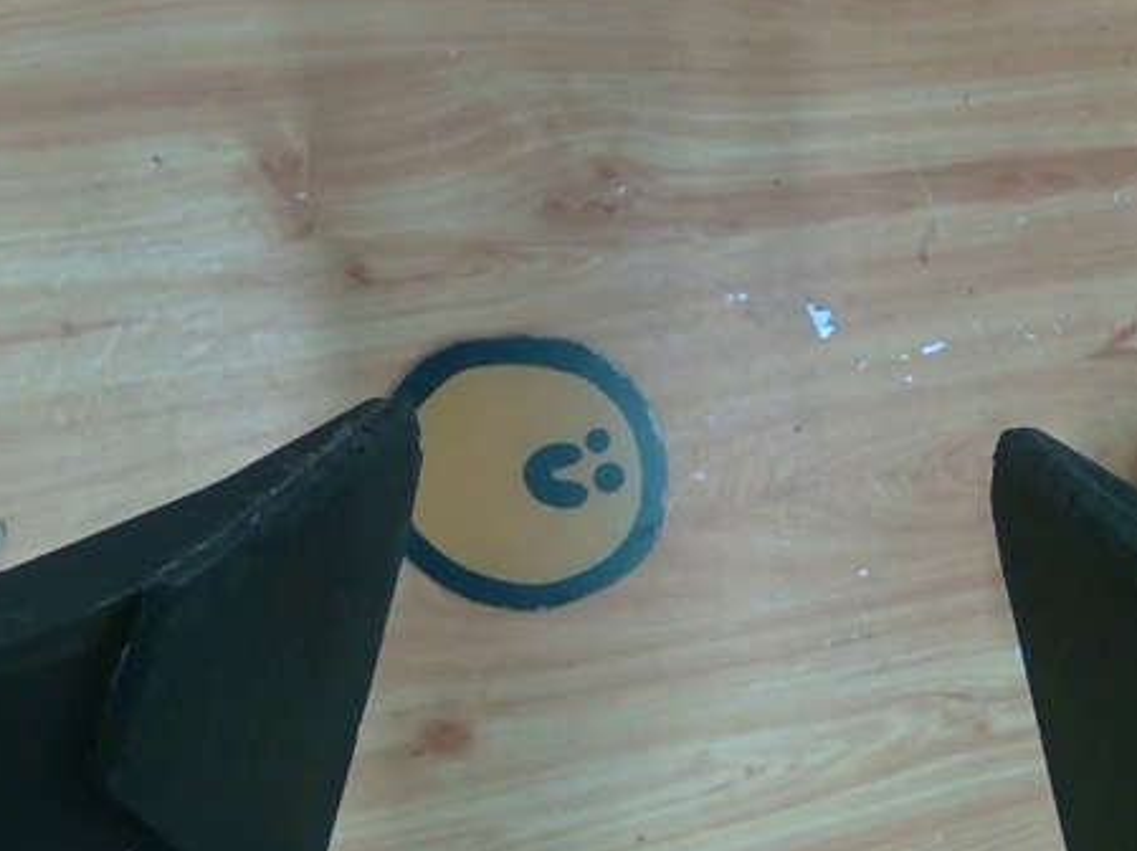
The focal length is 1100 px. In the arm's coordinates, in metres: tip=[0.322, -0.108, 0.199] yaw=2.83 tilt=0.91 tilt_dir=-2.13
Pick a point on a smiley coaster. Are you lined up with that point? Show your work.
Smiley coaster: pixel (543, 457)
Where the gripper would land if it went straight down: (523, 362)
Gap right in the picture ≈ 0.007 m
Gap up in the picture ≈ -0.028 m
Picture right, in the arm's axes = (cos(yaw), sin(yaw)) = (cos(2.83), sin(2.83)) = (-0.952, 0.307)
Picture up, in the arm's axes = (-sin(yaw), cos(yaw)) = (-0.307, -0.952)
Move = gap right · picture right + gap up · picture up = 0.007 · (-0.952, 0.307) + (-0.028) · (-0.307, -0.952) = (0.002, 0.029) m
Target = tip + move = (0.322, -0.108) + (0.002, 0.029) = (0.324, -0.079) m
Distance to move = √(0.002² + 0.029²) = 0.029 m
Lined up (within 0.02 m)? 0.029 ≥ 0.02, so no
